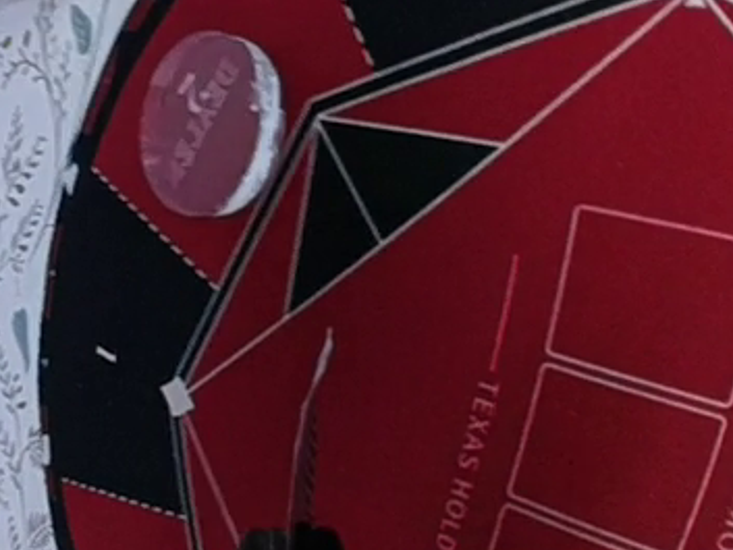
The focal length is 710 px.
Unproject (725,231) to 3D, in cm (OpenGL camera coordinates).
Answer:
(7.6, 0.8, -13.7)

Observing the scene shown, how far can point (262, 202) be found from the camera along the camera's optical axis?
0.213 meters

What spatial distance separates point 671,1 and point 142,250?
0.193 m

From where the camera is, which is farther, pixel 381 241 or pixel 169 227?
pixel 169 227

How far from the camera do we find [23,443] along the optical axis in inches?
12.57

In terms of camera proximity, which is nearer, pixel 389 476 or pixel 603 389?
pixel 603 389

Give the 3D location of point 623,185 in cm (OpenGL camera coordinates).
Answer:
(5.7, 1.9, -15.0)

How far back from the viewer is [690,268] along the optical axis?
0.142 meters

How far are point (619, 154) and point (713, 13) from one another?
0.125 ft

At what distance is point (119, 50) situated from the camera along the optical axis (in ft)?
0.839

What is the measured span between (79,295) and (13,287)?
0.069 metres

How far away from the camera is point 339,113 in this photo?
0.195m

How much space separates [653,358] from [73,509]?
0.833 ft

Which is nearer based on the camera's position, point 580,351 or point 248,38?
point 580,351

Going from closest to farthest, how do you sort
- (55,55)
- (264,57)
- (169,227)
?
(264,57) → (169,227) → (55,55)

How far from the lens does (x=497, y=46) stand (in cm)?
16.6

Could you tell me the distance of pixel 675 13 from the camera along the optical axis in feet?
0.456

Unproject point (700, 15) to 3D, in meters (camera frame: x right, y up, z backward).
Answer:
(0.074, 0.054, -0.136)

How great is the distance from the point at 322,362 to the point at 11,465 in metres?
0.230

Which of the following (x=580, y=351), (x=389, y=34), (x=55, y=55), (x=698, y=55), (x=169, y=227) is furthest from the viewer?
(x=55, y=55)

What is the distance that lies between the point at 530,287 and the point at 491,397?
1.14 inches

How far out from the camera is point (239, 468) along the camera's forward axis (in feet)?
0.733

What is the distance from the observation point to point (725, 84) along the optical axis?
0.441 feet
